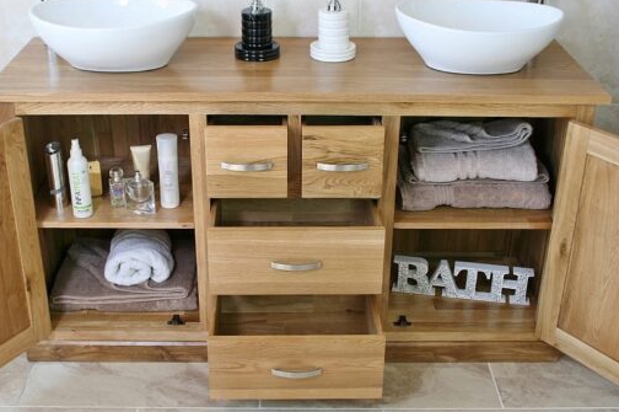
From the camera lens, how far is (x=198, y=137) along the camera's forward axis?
1.85m

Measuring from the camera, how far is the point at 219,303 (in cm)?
208

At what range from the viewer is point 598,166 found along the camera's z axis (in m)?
1.82

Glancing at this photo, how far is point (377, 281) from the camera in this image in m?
1.86

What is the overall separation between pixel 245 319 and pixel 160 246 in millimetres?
303

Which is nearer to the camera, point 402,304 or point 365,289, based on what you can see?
point 365,289

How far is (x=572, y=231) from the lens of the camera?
193cm

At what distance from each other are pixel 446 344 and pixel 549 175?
0.51 m

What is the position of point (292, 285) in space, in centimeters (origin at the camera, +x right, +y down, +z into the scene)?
(-4, 18, 186)

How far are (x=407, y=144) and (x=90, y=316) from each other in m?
0.94

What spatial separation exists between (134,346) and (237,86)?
0.75 m

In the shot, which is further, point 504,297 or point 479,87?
point 504,297

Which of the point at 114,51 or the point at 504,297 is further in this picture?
the point at 504,297

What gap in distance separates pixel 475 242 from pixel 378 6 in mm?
751

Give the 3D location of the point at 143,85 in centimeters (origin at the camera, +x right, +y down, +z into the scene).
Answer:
(-38, -27, 184)

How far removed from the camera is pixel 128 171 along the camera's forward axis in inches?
86.6

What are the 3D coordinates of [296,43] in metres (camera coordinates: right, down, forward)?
(-0.03, -0.43, 2.18)

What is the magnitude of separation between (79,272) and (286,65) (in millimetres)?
799

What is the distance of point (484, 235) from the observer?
2417 millimetres

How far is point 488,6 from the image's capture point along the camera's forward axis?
2.10 m

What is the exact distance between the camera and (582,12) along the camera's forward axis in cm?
223
